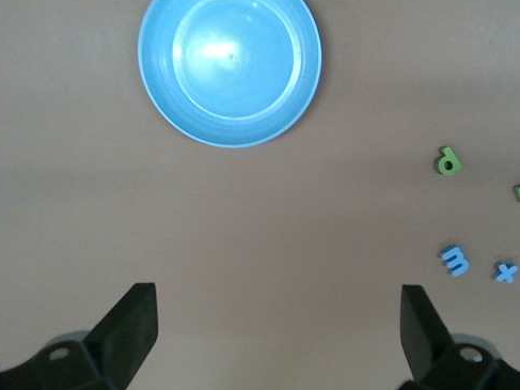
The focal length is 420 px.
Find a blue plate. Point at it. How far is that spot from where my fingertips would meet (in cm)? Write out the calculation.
Where the fingertips would meet: at (278, 307), depth ≈ 16.4 cm
Blue plate: at (229, 47), depth ≈ 46.5 cm
Forward = object depth - fingertip depth = 46.5 - 16.4 = 30.1 cm
Right of the fingertips ≈ -7.5 cm
Down from the fingertips ≈ -17.9 cm
Total distance = sqrt(forward^2 + right^2 + down^2) = sqrt(30.1^2 + (-7.5)^2 + (-17.9)^2) = 35.8 cm
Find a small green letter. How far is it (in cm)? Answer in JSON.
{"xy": [448, 165], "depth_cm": 50.3}
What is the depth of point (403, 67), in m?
0.478
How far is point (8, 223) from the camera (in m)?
0.511
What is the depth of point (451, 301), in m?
0.540
